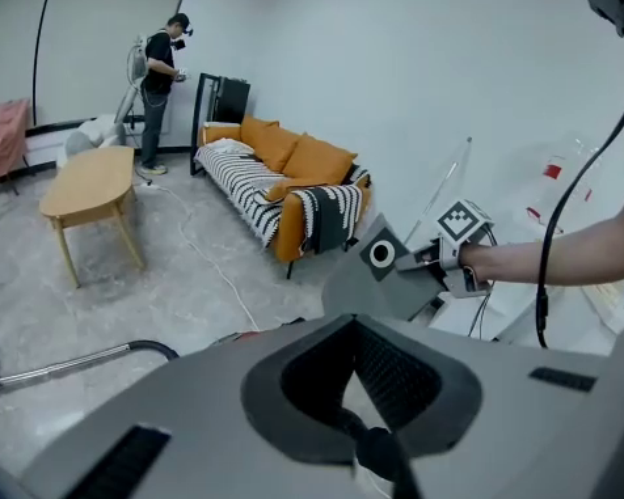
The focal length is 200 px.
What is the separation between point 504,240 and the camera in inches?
24.73

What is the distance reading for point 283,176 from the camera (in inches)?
57.79

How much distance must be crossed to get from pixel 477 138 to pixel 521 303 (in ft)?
2.89

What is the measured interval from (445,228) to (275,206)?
36.67 inches

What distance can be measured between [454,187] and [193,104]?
3.03m

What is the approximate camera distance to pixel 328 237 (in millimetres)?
1113

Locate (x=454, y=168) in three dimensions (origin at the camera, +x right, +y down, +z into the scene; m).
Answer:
(0.769, -0.433, 0.853)

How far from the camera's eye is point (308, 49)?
1299 millimetres

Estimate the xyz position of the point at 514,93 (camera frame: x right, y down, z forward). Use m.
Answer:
(1.000, -0.770, 0.491)

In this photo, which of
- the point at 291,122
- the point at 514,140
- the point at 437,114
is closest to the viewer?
the point at 514,140

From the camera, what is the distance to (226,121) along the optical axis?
6.491ft

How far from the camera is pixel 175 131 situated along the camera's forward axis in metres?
2.16

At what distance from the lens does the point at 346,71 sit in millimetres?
1140

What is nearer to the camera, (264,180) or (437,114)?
(437,114)

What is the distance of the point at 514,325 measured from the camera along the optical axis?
768 mm

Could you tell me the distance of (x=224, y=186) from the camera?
4.549 ft

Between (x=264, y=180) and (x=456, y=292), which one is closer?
(x=456, y=292)

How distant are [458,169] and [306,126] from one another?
1.34 m

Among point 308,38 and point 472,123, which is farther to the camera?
point 308,38

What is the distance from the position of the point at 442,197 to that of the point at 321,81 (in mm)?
1365

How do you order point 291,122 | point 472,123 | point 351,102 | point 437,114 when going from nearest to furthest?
point 472,123 < point 437,114 < point 351,102 < point 291,122

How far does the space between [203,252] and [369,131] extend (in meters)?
1.37

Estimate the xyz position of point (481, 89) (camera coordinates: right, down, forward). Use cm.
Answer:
(87.5, -83.6, 60.6)
